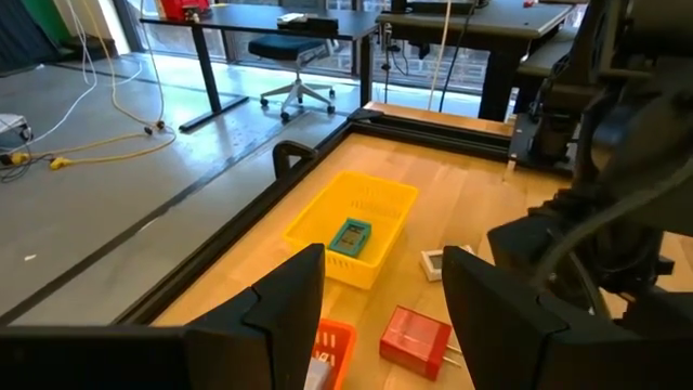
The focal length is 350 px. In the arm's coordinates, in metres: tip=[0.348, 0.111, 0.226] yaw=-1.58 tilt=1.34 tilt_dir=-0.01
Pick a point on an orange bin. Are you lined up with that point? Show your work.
Orange bin: at (336, 336)
Spot straight below the gripper: below the picture
Error right in the picture: about -0.020 m
Error up in the picture: about 0.102 m
Picture right, in the arm's axes = (cos(yaw), sin(yaw)) = (cos(-1.58), sin(-1.58)) = (-0.009, -1.000)
Picture up, in the arm's axes = (-sin(yaw), cos(yaw)) = (1.000, -0.009)
Move = error right * picture right + error up * picture up = -0.020 * (-0.009, -1.000) + 0.102 * (1.000, -0.009) = (0.102, 0.019) m
New position = tip + move = (0.348, 0.111) + (0.102, 0.019) = (0.450, 0.130) m
Distance to move = sqrt(0.102^2 + 0.019^2) = 0.104 m
Lined up (within 0.02 m)? 0.104 >= 0.02, so no
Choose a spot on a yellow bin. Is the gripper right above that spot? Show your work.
Yellow bin: at (371, 199)
Spot straight below the gripper: below the picture
Error right in the picture: about 0.021 m
Error up in the picture: about 0.326 m
Picture right, in the arm's axes = (cos(yaw), sin(yaw)) = (cos(-1.58), sin(-1.58)) = (-0.009, -1.000)
Picture up, in the arm's axes = (-sin(yaw), cos(yaw)) = (1.000, -0.009)
Move = error right * picture right + error up * picture up = 0.021 * (-0.009, -1.000) + 0.326 * (1.000, -0.009) = (0.326, -0.024) m
New position = tip + move = (0.348, 0.111) + (0.326, -0.024) = (0.674, 0.087) m
Distance to move = sqrt(0.326^2 + (-0.024)^2) = 0.327 m
Lined up (within 0.02 m)? 0.327 >= 0.02, so no
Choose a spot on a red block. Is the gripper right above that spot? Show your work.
Red block: at (415, 337)
Spot straight below the gripper: below the picture
Error right in the picture: about 0.051 m
Error up in the picture: about 0.116 m
Picture right, in the arm's axes = (cos(yaw), sin(yaw)) = (cos(-1.58), sin(-1.58)) = (-0.009, -1.000)
Picture up, in the arm's axes = (-sin(yaw), cos(yaw)) = (1.000, -0.009)
Move = error right * picture right + error up * picture up = 0.051 * (-0.009, -1.000) + 0.116 * (1.000, -0.009) = (0.116, -0.052) m
New position = tip + move = (0.348, 0.111) + (0.116, -0.052) = (0.464, 0.059) m
Distance to move = sqrt(0.116^2 + (-0.052)^2) = 0.127 m
Lined up (within 0.02 m)? 0.127 >= 0.02, so no
